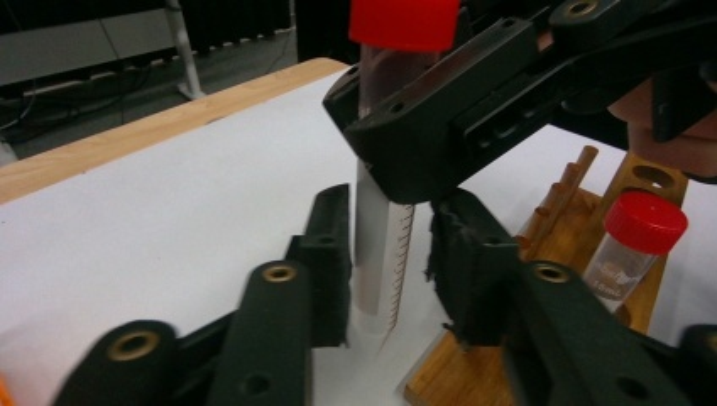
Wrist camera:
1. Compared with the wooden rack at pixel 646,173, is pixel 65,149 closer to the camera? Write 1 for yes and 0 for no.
0
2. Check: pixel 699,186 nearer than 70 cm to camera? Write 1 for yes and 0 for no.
1
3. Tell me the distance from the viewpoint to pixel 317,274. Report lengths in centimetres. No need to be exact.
I'd say 7 cm.
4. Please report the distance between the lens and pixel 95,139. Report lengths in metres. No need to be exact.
Around 0.40 m.
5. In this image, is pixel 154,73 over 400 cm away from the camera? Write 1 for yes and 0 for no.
0
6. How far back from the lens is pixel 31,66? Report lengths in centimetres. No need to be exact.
Close to 127 cm.
